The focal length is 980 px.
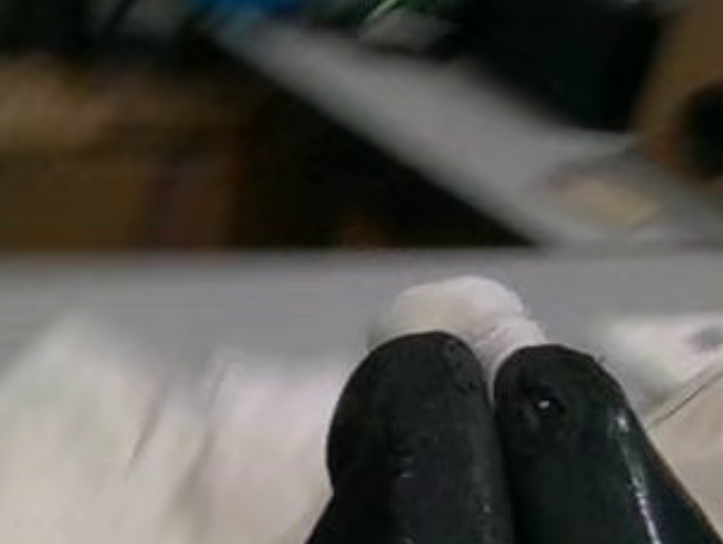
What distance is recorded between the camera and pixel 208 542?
0.406 metres

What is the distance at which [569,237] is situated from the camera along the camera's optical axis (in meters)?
0.876

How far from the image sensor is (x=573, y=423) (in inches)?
2.90

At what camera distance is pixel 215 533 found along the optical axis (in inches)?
16.16

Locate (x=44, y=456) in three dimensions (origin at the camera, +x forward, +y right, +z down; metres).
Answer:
(0.429, -0.138, 0.081)

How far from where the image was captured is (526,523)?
6.8 cm

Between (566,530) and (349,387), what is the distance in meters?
0.027

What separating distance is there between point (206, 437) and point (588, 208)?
0.574 meters

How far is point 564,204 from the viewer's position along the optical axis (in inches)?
36.94

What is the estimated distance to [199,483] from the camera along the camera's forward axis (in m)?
0.435

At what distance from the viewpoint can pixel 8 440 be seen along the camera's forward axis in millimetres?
432

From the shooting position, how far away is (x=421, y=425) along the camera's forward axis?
73 millimetres

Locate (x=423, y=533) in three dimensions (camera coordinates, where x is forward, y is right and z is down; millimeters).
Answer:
(64, 4, 17)

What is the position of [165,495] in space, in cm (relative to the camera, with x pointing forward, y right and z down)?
(42.7, -8.5, 9.7)
